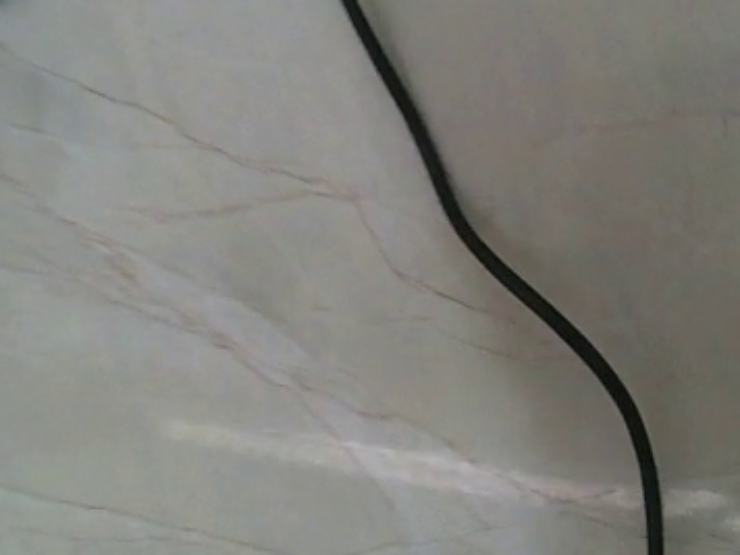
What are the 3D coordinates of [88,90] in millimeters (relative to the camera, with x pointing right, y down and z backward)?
(-51, -34, -153)

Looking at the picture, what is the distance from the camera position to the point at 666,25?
117mm

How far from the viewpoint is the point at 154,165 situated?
5.94 inches

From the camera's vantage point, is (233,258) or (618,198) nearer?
(618,198)

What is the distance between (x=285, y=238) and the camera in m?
0.14

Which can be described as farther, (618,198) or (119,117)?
(119,117)

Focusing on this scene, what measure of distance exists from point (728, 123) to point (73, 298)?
0.12m

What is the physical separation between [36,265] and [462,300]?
0.09 m

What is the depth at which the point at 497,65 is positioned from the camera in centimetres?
12.6

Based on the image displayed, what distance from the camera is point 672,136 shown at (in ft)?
0.39

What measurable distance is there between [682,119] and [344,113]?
0.05m

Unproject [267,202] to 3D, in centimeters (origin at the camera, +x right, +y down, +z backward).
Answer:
(-1.8, -1.3, -14.4)

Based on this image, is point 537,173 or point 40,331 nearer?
point 537,173

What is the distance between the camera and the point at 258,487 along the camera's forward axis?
0.15 m

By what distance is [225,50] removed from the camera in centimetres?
14.2

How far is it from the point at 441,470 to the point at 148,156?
77mm

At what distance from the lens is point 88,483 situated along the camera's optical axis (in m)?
0.17

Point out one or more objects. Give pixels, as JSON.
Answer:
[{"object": "black cable", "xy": [491, 269]}]
